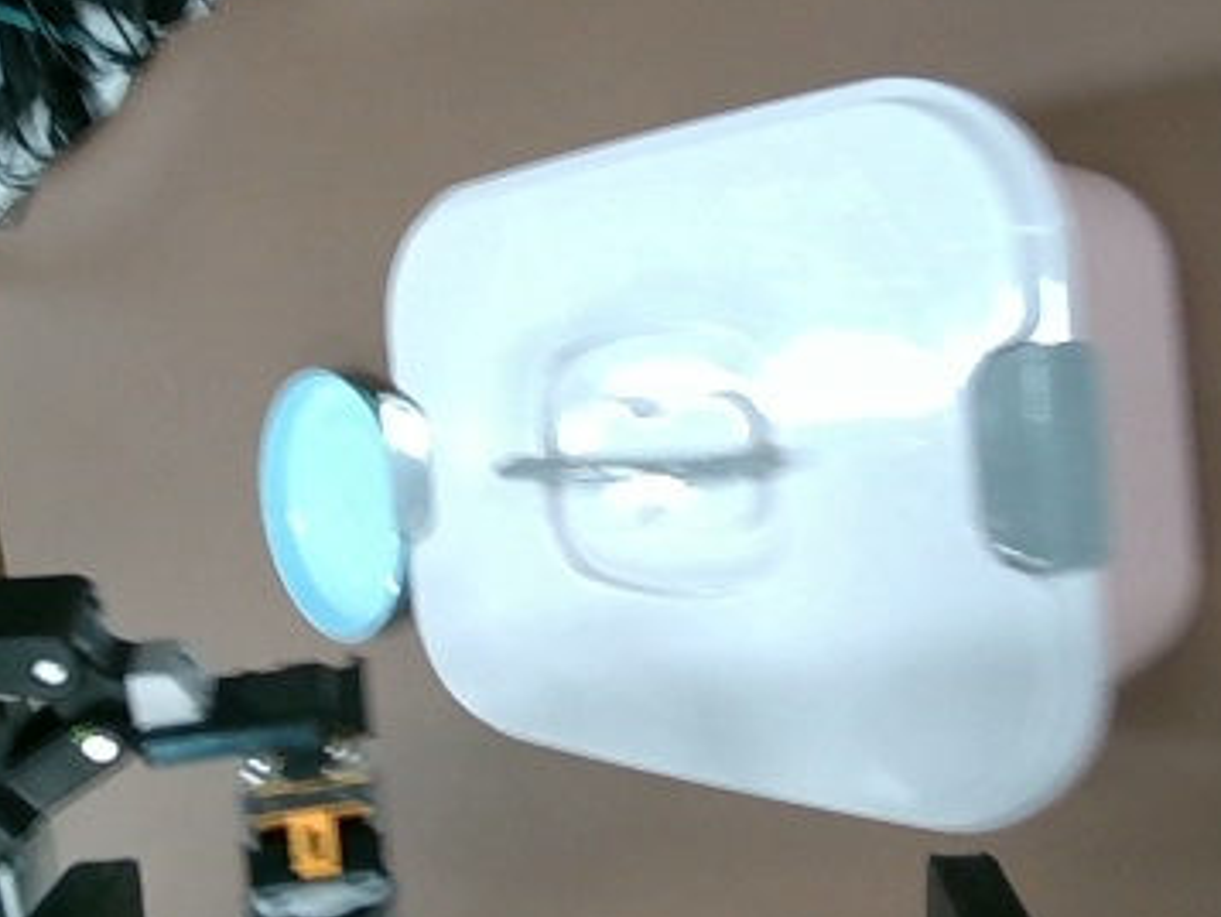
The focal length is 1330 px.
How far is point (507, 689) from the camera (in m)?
0.564
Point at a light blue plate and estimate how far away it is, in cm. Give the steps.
Location: (330, 511)
Opposite edges: (306, 371), (354, 640)
Size in the image = √((354 - 306)² + (640 - 371)²) = 273 px
Actual size ≈ 19.0 cm
Distance = focal length × actual size / size in the image = 1330 × 19.0 / 273 = 92.6 cm
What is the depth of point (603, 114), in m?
0.708
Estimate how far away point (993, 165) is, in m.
0.378
